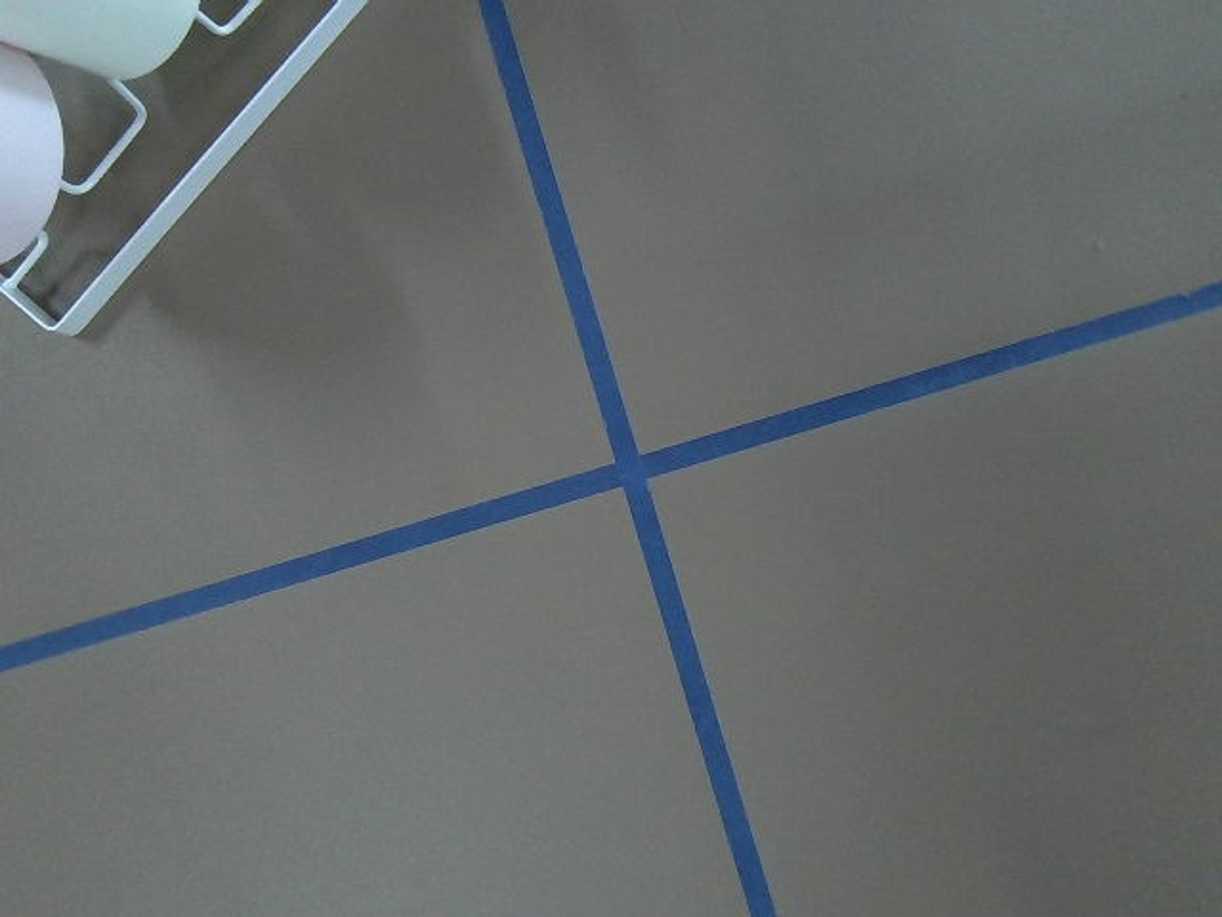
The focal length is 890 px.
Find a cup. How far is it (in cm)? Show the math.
Location: (31, 132)
Endpoints: (32, 62), (32, 241)
Apparent span = 241 - 62 = 179 px
Real span ≈ 5.5 cm
Depth = focal length * real span / apparent span = 890 * 5.5 / 179 = 27.3 cm
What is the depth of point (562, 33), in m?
0.361
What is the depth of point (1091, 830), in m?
0.352
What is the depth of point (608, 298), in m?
0.359
